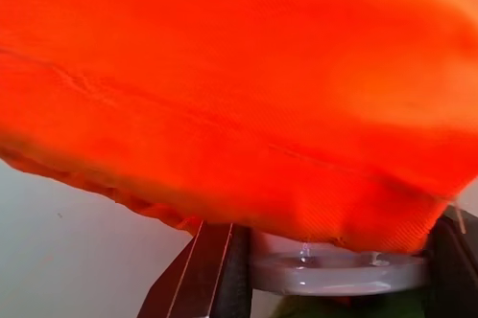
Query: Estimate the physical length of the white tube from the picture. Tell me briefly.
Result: In the real world, the longest dimension of the white tube is about 3.0 cm.
